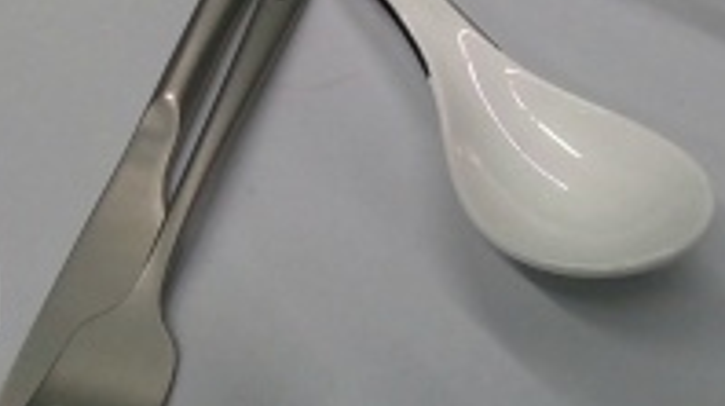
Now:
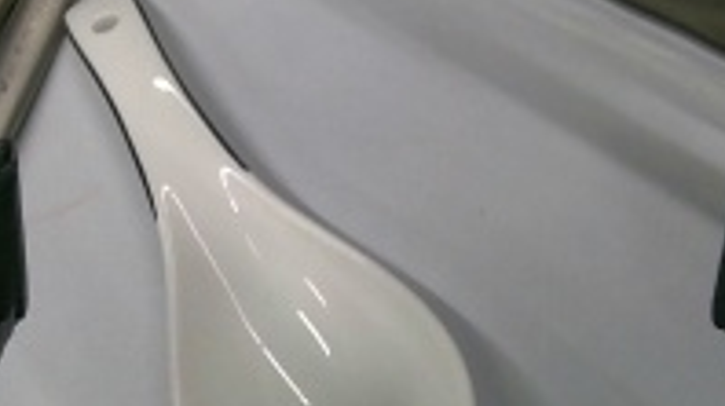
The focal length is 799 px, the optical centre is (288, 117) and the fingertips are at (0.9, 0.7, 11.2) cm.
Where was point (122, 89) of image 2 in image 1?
out of view
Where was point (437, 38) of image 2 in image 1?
out of view
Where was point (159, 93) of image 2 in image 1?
out of view
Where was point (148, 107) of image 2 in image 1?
[418, 8]
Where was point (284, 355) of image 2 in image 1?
[545, 160]
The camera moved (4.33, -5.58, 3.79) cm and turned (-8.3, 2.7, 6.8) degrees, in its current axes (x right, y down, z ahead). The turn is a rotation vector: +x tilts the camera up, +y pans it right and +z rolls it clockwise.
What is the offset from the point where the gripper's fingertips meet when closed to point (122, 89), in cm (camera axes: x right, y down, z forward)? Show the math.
In image 1: out of view, so can't triangulate
Depth ~ 15.5 cm
Right of the camera = (x - centre x) * depth / focal length = (122 - 288) * 15.5 / 799 = -3.2 cm
Down from the camera = (y - centre y) * depth / focal length = (89 - 117) * 15.5 / 799 = -0.5 cm
From the fingertips = (right, down, depth) - fingertips = (-3.2, -0.5, 15.5) - (0.9, 0.7, 11.2) = (-4.1, -1.2, 4.3) cm
Would the fingertips close on that exact spot? no
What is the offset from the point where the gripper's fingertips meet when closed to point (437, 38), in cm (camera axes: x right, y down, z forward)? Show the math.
In image 1: out of view, so can't triangulate
Depth ~ 16.2 cm
Right of the camera = (x - centre x) * depth / focal length = (437 - 288) * 16.2 / 799 = 3.0 cm
Down from the camera = (y - centre y) * depth / focal length = (38 - 117) * 16.2 / 799 = -1.6 cm
From the fingertips = (right, down, depth) - fingertips = (3.0, -1.6, 16.2) - (0.9, 0.7, 11.2) = (2.1, -2.3, 5.0) cm
Would the fingertips close on that exact spot? no
